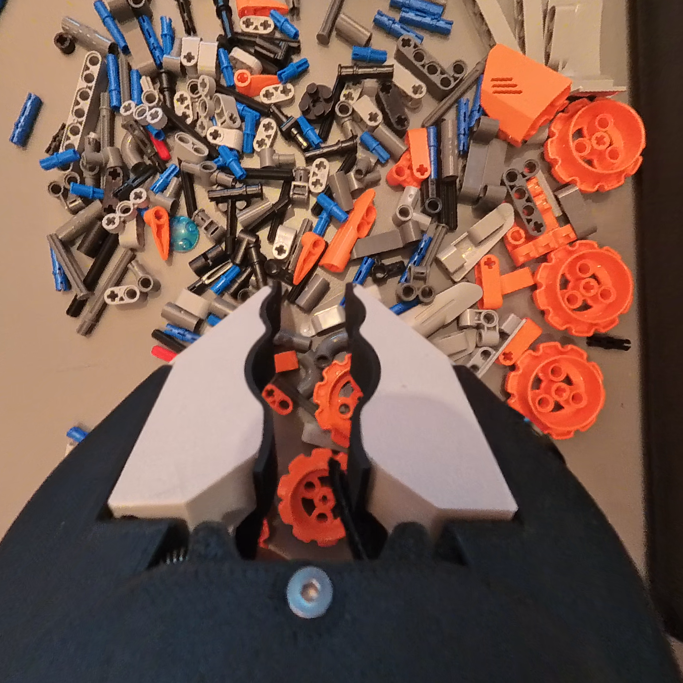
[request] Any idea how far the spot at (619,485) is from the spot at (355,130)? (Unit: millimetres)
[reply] Approx. 196 millimetres
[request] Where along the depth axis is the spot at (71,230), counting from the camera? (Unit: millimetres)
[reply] Approx. 157 millimetres
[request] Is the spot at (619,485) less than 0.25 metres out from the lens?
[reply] Yes
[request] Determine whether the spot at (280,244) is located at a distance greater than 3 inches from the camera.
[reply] Yes
